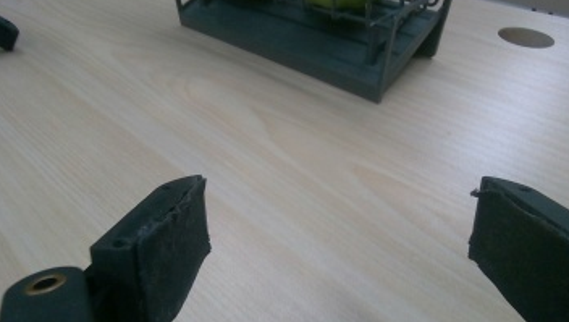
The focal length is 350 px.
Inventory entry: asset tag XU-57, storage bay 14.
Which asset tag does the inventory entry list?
The asset tag listed is XU-57.
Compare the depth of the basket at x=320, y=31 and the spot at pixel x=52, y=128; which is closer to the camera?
the spot at pixel x=52, y=128
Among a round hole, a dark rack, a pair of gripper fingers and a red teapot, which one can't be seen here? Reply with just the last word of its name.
Teapot
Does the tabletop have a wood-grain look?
Yes, pale wood grain.
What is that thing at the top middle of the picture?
It is a dark rack with a flat base and thin wire bars.
